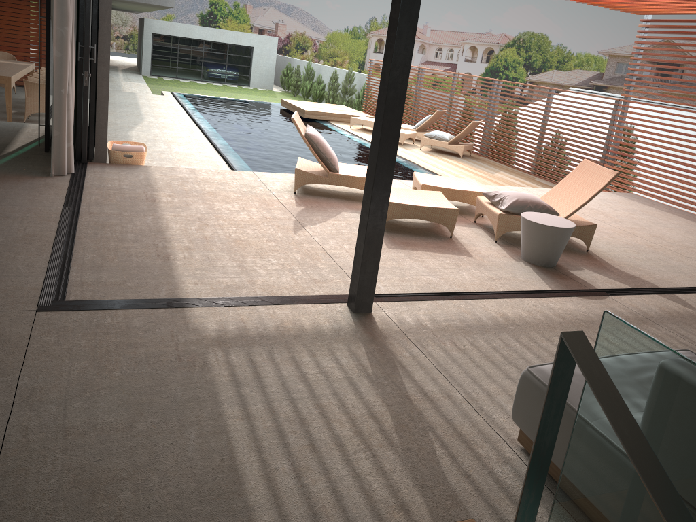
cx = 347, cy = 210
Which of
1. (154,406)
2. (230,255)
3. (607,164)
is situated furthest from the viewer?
(607,164)

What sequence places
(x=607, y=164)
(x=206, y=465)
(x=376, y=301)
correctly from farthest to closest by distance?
(x=607, y=164), (x=376, y=301), (x=206, y=465)

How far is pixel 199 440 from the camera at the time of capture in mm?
2395

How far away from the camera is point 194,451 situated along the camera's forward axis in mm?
2324

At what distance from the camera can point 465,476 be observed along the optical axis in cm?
240

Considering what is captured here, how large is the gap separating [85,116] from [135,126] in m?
5.02

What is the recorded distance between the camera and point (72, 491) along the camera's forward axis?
205 cm

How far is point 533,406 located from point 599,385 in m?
1.20

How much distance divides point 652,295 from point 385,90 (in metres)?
3.02

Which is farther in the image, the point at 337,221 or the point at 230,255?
the point at 337,221

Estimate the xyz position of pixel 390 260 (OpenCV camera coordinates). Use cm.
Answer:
(35, 41, 488)

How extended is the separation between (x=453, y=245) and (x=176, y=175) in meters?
3.20

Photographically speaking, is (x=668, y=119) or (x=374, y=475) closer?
(x=374, y=475)

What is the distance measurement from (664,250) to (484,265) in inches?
103

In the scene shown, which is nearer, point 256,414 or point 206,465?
point 206,465

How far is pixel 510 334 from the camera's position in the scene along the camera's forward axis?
378 cm

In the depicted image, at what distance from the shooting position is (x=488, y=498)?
7.53 ft

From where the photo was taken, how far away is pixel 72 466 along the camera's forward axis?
2.16 metres

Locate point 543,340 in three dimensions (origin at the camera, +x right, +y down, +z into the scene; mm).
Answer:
(1222, 810, 3755)

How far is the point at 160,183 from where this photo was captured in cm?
627

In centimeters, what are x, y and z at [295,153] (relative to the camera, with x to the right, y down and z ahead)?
(-94, -101, 1076)

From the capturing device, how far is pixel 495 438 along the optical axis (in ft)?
8.80

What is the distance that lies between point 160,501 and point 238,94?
26041mm
